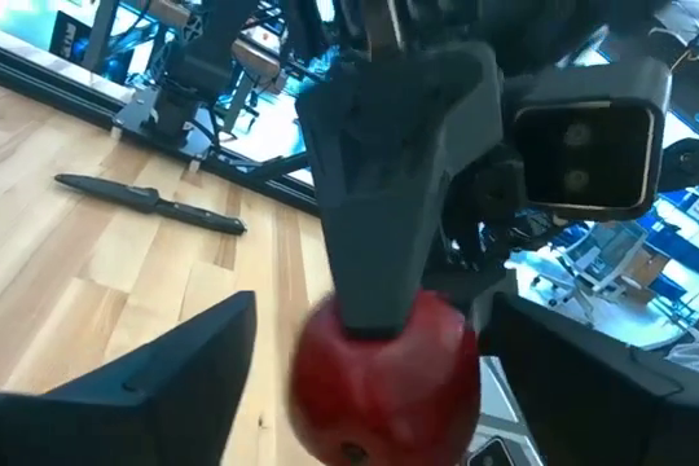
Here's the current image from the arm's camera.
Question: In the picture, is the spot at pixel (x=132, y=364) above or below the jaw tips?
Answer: The spot at pixel (x=132, y=364) appears below the jaw tips in the picture.

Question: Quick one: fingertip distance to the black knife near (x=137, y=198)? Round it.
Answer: It's 16 inches.

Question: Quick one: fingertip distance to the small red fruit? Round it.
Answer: It's 1 inch.

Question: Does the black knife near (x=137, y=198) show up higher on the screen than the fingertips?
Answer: Yes.

